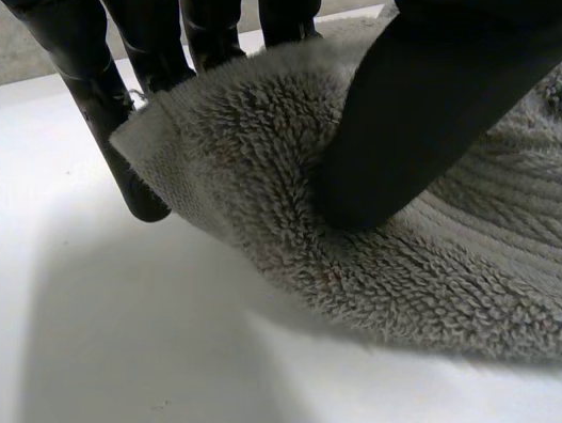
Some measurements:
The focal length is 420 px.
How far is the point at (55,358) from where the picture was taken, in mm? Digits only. 199
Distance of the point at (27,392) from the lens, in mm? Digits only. 186
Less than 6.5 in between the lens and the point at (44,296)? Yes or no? No.
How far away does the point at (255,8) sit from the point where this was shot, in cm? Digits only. 60.8
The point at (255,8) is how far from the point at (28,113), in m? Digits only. 0.354
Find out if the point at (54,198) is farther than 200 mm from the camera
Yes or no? Yes.
